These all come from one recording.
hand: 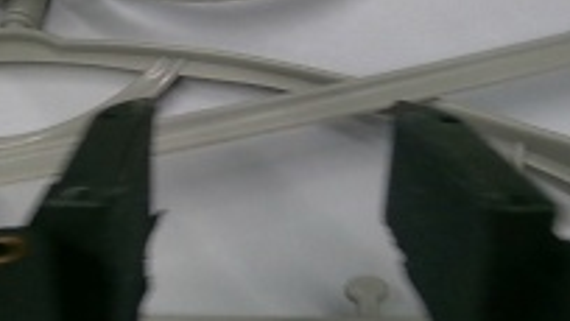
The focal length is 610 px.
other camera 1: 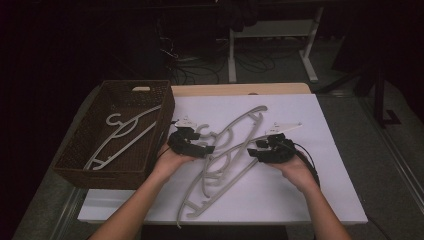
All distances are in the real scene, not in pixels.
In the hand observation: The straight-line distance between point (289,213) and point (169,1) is 9.3 cm.
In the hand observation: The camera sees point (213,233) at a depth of 17.1 cm.
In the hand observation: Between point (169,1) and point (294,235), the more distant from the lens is point (169,1).
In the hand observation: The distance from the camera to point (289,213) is 17.4 cm.
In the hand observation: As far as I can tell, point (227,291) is 16.4 cm from the camera.
